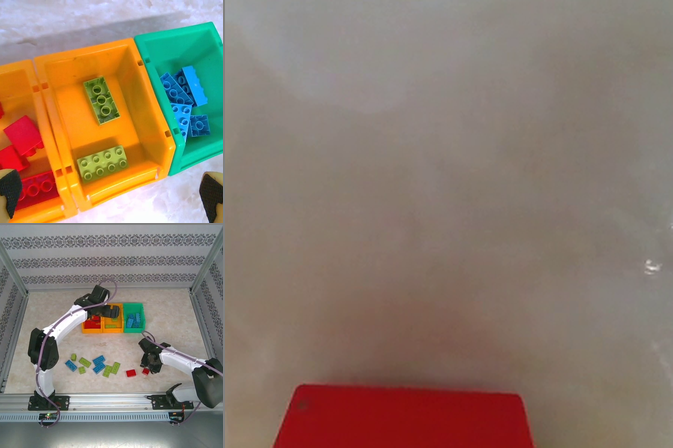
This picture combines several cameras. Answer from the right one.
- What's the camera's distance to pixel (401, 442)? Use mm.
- Approx. 73 millimetres.
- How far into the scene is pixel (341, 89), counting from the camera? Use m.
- Approx. 0.074 metres.
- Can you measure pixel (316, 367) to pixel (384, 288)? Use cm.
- Approx. 1.7 centimetres.
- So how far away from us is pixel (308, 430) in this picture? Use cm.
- Approx. 7.4 centimetres.
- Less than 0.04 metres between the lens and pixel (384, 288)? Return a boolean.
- False
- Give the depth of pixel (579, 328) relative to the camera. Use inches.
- Approx. 3.3 inches.
